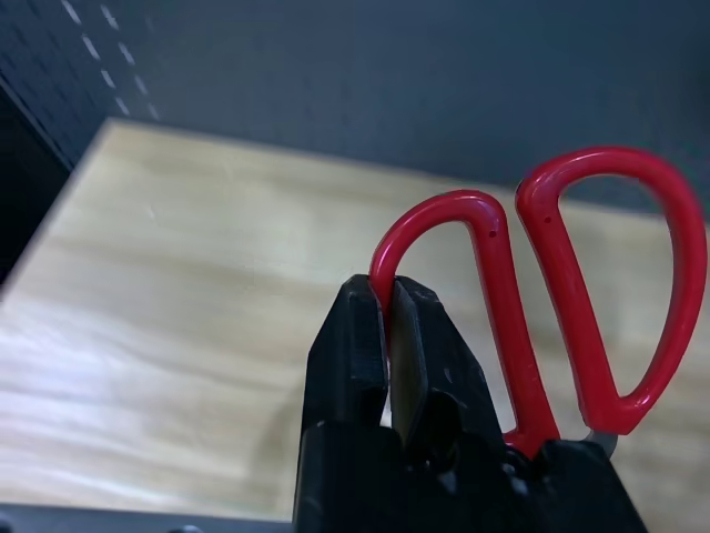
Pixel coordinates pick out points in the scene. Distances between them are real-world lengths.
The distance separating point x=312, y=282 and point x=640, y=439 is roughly 20.9 cm.
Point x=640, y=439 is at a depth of 23.7 cm.
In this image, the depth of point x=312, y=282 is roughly 28.6 cm.
